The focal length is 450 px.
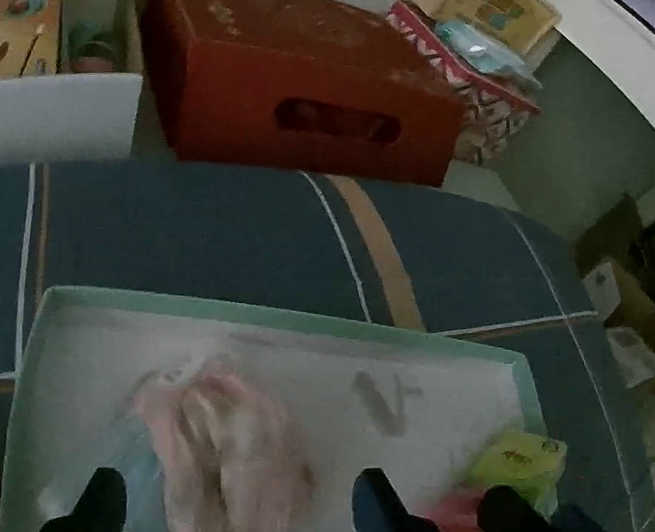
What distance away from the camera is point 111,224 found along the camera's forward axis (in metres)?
0.23

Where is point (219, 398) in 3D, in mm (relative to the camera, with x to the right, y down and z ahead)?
(-36, 44, 144)

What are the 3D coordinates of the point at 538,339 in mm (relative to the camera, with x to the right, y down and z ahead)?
(176, 51, 343)

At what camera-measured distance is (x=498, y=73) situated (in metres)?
0.52

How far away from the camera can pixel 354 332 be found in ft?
0.76

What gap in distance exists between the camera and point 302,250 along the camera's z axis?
28.2 centimetres

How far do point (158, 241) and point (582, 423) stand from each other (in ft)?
1.12

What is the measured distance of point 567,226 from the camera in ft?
4.55

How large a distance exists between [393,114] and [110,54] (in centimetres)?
28.4

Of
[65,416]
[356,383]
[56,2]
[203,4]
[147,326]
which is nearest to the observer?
[65,416]

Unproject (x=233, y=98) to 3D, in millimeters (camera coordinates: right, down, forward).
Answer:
(-72, -145, 361)

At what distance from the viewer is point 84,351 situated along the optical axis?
17.5cm

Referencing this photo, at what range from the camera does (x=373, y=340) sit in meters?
0.24

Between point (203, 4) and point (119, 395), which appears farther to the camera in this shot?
point (203, 4)

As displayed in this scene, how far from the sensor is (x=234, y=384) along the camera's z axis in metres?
0.15

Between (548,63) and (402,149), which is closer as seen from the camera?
(402,149)

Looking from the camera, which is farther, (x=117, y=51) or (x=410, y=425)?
(x=117, y=51)

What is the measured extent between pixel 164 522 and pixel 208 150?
317mm

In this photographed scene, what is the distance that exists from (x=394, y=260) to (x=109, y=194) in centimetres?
19.2

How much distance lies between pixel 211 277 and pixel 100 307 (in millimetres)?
71

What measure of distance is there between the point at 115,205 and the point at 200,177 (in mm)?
63

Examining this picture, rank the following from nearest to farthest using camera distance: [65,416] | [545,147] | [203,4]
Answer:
[65,416], [203,4], [545,147]

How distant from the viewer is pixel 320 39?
16.59 inches
